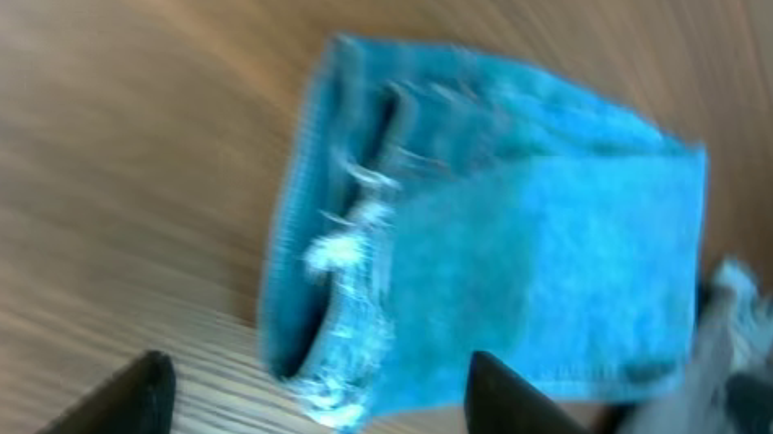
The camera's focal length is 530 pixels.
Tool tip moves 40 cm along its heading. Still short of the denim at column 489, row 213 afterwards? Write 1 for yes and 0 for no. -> 0
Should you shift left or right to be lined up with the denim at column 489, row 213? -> Right.
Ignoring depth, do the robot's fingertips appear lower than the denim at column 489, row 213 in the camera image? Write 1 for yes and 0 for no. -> 1.
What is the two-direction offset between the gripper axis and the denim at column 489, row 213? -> 10.4 cm right; 8.6 cm down.
